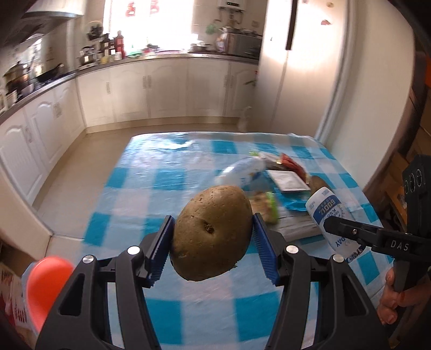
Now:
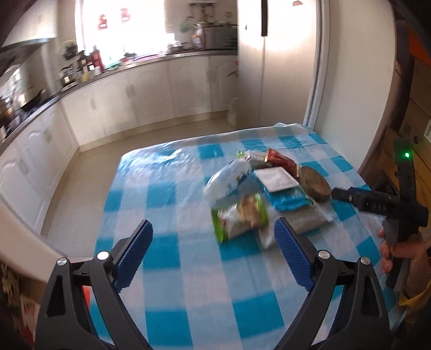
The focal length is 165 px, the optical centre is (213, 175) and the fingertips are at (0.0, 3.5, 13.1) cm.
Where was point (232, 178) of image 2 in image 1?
[246, 173]
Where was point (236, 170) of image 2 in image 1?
[251, 166]
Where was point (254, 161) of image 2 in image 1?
[268, 162]
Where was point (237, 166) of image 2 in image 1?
[252, 162]
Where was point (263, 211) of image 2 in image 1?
[274, 209]
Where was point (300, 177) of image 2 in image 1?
[310, 185]
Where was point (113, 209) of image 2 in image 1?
[116, 186]
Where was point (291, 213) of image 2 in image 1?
[300, 215]
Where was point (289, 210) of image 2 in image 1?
[299, 211]
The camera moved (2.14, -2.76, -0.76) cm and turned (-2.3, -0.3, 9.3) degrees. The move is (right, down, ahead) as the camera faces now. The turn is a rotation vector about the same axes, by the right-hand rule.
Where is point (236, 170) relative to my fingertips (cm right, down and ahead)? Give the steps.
In image 1: (251, 166)
Lens distortion: small
With the camera's turn undone = (251, 166) rotated by (2.3, 0.3, -9.3) degrees = (250, 153)
Parallax in y = 153 - 170 = -17 px
Pixels from centre = 153 - 175 = -22 px
Depth = (focal length * move down - pixels from centre * move ahead) / parallax = (165 * (-2.76) - (-22) * (-0.76)) / (-17) = (-455.4 - 16.72) / (-17) = -472.12 / (-17) = 27.8 cm
Right of the camera = (x - centre x) * depth / focal length = (236 - 213) * 27.8 / 165 = 3.9 cm
Down from the camera = (y - centre y) * depth / focal length = (170 - 175) * 27.8 / 165 = -0.8 cm
From the fingertips = (right, down, depth) - fingertips = (3.9, -0.8, 27.8) - (0.0, 3.5, 13.1) = (3.9, -4.3, 14.7) cm
Would closing now pinch that exact spot? no
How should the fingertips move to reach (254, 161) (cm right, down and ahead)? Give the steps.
In image 1: (268, 162)
Lens distortion: small
With the camera's turn undone = (268, 162) rotated by (2.3, 0.3, -9.3) degrees = (266, 146)
Parallax in y = 146 - 161 = -15 px
Pixels from centre = 146 - 175 = -29 px
Depth = (focal length * move down - pixels from centre * move ahead) / parallax = (165 * (-2.76) - (-29) * (-0.76)) / (-15) = (-455.4 - 22.04) / (-15) = -477.44 / (-15) = 31.8 cm
Right of the camera ~ 8.2 cm
Down from the camera ~ -2.7 cm
From the fingertips = (right, down, depth) - fingertips = (8.2, -2.7, 31.8) - (0.0, 3.5, 13.1) = (8.2, -6.2, 18.7) cm
Would closing now pinch that exact spot? no
